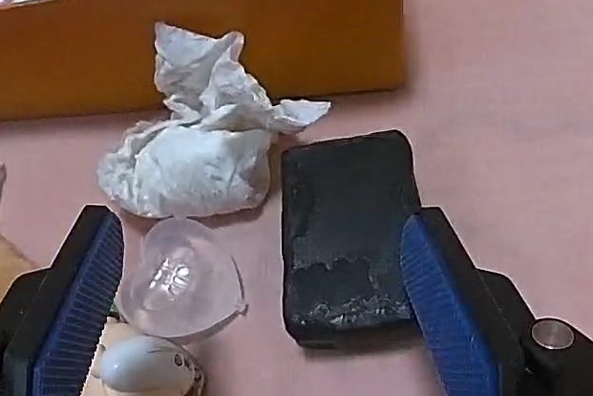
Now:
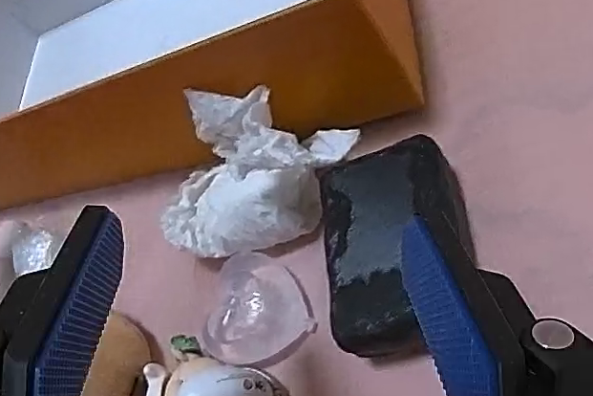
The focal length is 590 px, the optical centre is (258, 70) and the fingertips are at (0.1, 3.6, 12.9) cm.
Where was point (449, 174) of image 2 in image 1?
[413, 175]
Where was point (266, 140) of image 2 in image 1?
[241, 94]
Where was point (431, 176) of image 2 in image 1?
[402, 171]
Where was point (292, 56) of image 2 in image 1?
[280, 12]
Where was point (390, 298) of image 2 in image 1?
[352, 288]
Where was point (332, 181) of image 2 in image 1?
[296, 158]
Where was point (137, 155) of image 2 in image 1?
[70, 90]
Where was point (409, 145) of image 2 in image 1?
[383, 138]
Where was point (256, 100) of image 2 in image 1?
[232, 45]
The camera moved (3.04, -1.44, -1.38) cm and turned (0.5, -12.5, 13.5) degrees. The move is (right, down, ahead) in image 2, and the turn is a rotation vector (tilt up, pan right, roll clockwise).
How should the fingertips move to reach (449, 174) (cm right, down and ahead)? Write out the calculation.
Match in image 1: (413, 175)
Lens distortion: small
With the camera's turn undone = (413, 175) rotated by (-0.5, 12.5, -13.5) degrees = (584, 131)
Shift in x = 584 - 449 = 135 px
Pixels from centre = 584 - 258 = 326 px
Depth = (focal length · move right - pixels from centre · move ahead) / shift = (590 · 3.04 - 326 · (-1.38)) / 135 = (1793.6 - (-449.88)) / 135 = 2243.48 / 135 = 16.6 cm
Right of the camera ≈ 5.7 cm
Down from the camera ≈ 3.1 cm
From the fingertips = (right, down, depth) - fingertips = (5.7, 3.1, 16.6) - (0.1, 3.6, 12.9) = (5.6, -0.5, 3.7) cm
Between the fingers? no
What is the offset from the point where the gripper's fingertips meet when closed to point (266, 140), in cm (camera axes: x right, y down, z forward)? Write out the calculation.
Match in image 1: (241, 94)
Lens distortion: small
With the camera's turn undone = (241, 94) rotated by (-0.5, 12.5, -13.5) degrees = (377, 88)
Shift in x = 377 - 266 = 111 px
Pixels from centre = 377 - 258 = 119 px
Depth = (focal length · move right - pixels from centre · move ahead) / shift = (590 · 3.04 - 119 · (-1.38)) / 111 = (1793.6 - (-164.22)) / 111 = 1957.82 / 111 = 17.6 cm
Right of the camera = (x - centre x) · depth / focal length = (266 - 258) · 17.6 / 590 = 0.2 cm
Down from the camera = (y - centre y) · depth / focal length = (140 - 70) · 17.6 / 590 = 2.1 cm
From the fingertips = (right, down, depth) - fingertips = (0.2, 2.1, 17.6) - (0.1, 3.6, 12.9) = (0.1, -1.5, 4.7) cm
Between the fingers? no
